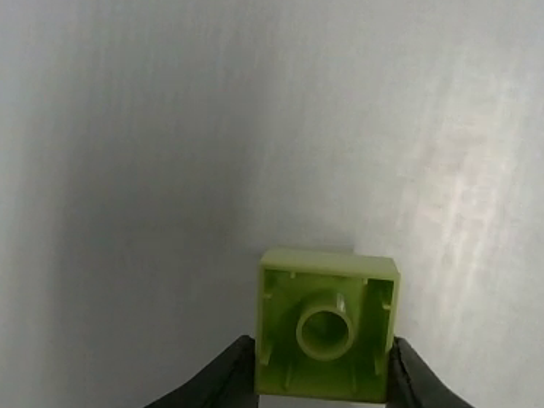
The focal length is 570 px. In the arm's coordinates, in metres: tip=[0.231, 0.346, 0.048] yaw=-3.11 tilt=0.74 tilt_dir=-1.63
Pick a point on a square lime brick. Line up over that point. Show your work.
Square lime brick: at (325, 321)
Where the gripper would land: (323, 350)
Error right in the picture ≈ 0.000 m
Error up in the picture ≈ 0.009 m
Picture right, in the arm's axes = (cos(yaw), sin(yaw)) = (cos(-3.11), sin(-3.11)) = (-1.000, -0.032)
Picture up, in the arm's axes = (-sin(yaw), cos(yaw)) = (0.032, -1.000)
Move = error right * picture right + error up * picture up = 0.000 * (-1.000, -0.032) + 0.009 * (0.032, -1.000) = (0.000, -0.009) m
New position = tip + move = (0.231, 0.346) + (0.000, -0.009) = (0.231, 0.337) m
Length of the move = sqrt(0.000^2 + (-0.009)^2) = 0.009 m
Lined up before the move (within 0.02 m)? 0.009 < 0.02, so yes
